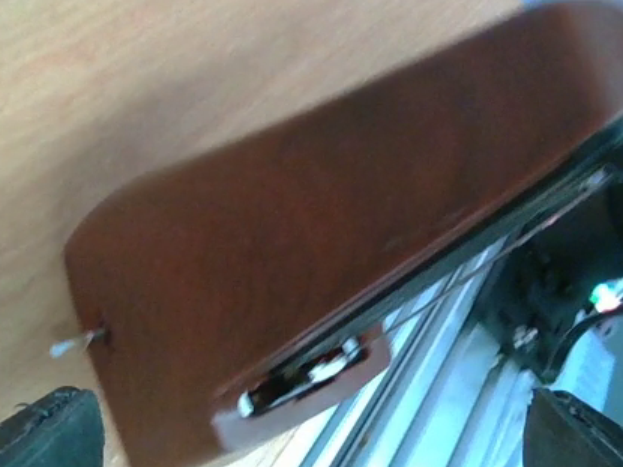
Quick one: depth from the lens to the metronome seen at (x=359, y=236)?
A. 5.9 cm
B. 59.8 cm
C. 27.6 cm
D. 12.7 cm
D

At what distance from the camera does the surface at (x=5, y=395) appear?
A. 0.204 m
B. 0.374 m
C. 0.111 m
A

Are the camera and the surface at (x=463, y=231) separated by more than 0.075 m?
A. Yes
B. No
A

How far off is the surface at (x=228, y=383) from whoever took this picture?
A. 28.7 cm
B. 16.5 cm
B

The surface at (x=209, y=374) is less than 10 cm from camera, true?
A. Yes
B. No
B

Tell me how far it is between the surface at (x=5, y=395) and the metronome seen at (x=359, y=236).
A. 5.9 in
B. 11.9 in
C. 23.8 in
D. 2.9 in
A

